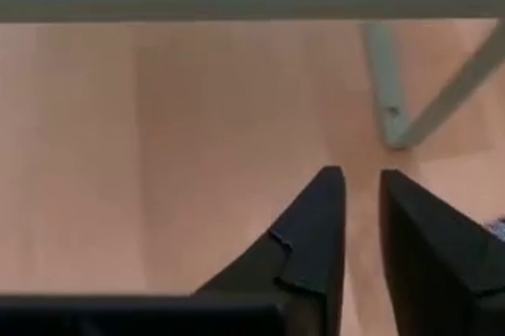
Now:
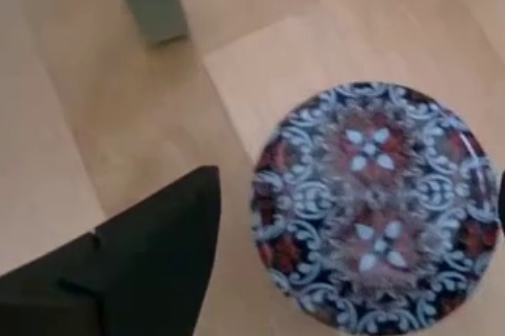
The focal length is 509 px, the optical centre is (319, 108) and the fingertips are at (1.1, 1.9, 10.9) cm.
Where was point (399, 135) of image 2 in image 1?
out of view
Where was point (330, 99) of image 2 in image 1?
out of view
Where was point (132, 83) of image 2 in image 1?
[373, 167]
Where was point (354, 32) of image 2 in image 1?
out of view
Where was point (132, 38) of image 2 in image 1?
[376, 140]
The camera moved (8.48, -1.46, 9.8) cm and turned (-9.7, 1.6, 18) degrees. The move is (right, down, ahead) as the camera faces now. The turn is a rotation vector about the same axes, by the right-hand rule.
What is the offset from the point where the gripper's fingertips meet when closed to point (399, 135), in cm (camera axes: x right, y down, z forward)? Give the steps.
In image 1: out of view, so can't triangulate
Depth ~ 12.7 cm
Right of the camera = (x - centre x) * depth / focal length = (399 - 319) * 12.7 / 509 = 2.0 cm
Down from the camera = (y - centre y) * depth / focal length = (135 - 108) * 12.7 / 509 = 0.7 cm
Offset = (right, down, depth) - fingertips = (2.0, 0.7, 12.7) - (1.1, 1.9, 10.9) = (0.9, -1.2, 1.8) cm
Between the fingers? no
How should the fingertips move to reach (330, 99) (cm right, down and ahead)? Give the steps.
In image 1: out of view, so can't triangulate
Depth ~ 13.1 cm
Right of the camera = (x - centre x) * depth / focal length = (330 - 319) * 13.1 / 509 = 0.3 cm
Down from the camera = (y - centre y) * depth / focal length = (99 - 108) * 13.1 / 509 = -0.2 cm
Offset = (right, down, depth) - fingertips = (0.3, -0.2, 13.1) - (1.1, 1.9, 10.9) = (-0.8, -2.1, 2.2) cm
Between the fingers? no
